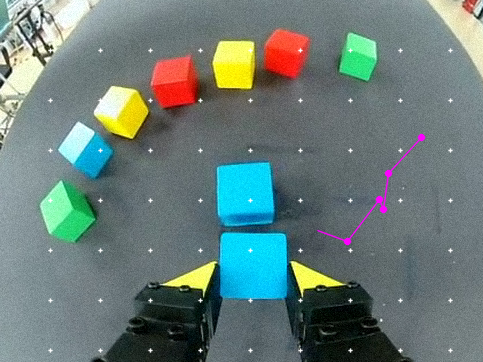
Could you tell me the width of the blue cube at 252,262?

Around 1.1 inches.

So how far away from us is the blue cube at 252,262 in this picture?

Around 3.8 inches.

